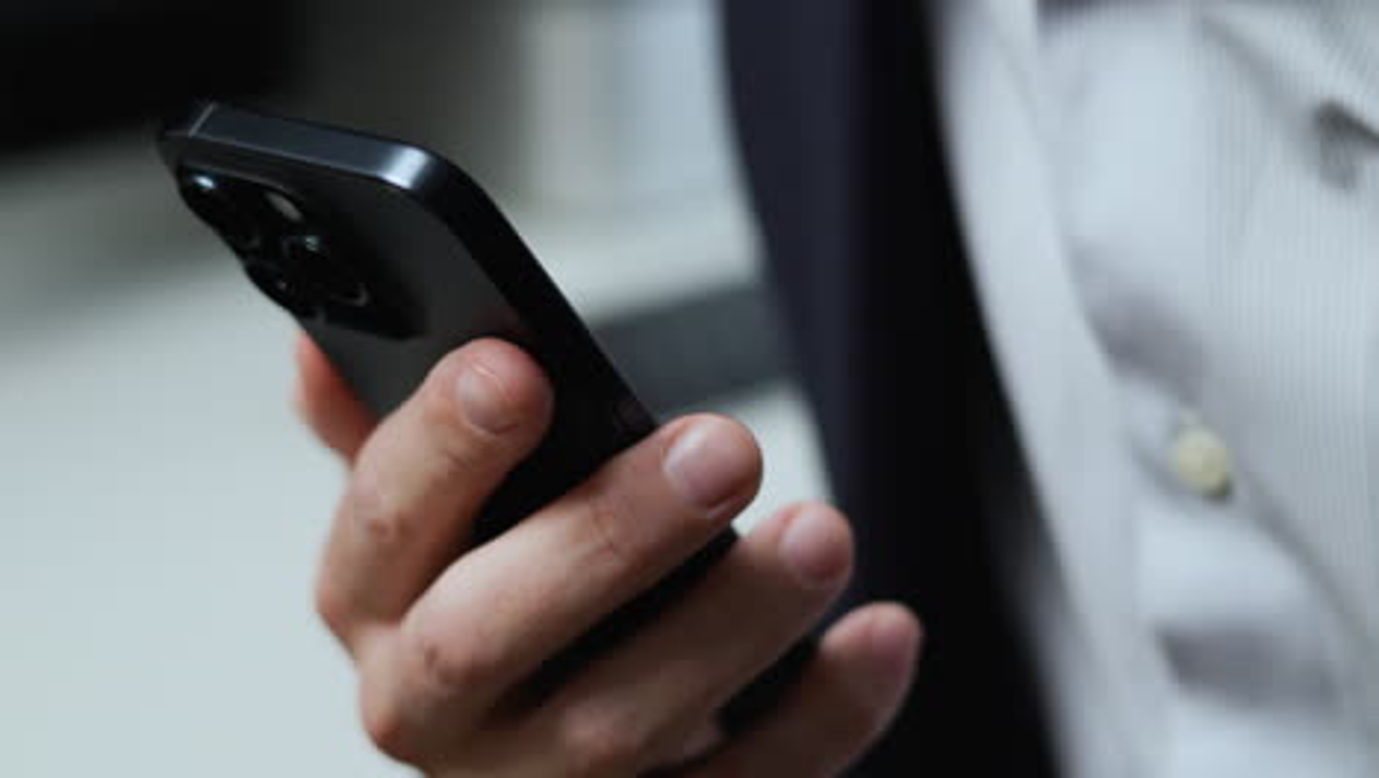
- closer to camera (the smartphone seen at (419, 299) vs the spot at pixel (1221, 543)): The smartphone seen at (419, 299)
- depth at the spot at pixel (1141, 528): 50.3cm
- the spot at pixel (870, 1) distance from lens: 53.4cm
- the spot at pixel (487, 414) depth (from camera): 39.9cm
